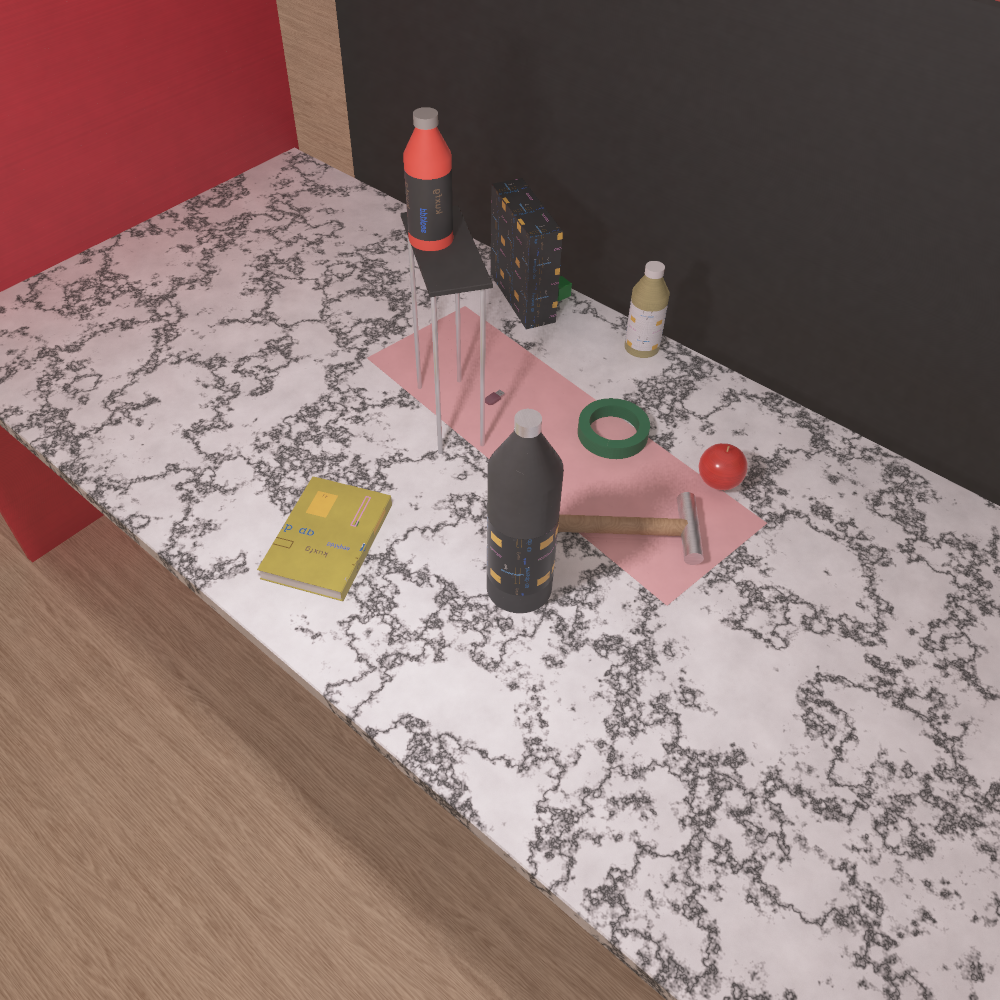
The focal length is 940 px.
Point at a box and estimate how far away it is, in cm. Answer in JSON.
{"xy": [525, 252], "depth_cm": 151.1}
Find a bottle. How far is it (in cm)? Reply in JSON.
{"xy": [523, 516], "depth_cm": 107.7}
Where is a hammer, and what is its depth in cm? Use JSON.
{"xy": [647, 526], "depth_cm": 129.6}
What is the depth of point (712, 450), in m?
1.34
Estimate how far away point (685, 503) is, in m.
1.32
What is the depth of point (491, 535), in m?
1.14
